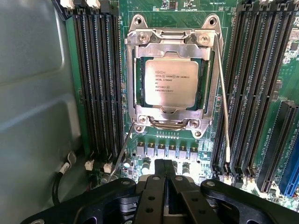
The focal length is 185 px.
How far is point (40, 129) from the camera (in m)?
0.143
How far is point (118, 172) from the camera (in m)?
0.211
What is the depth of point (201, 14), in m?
0.136
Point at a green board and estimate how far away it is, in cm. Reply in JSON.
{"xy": [140, 10], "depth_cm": 14.2}
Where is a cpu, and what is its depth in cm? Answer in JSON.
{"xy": [171, 82], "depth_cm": 15.2}
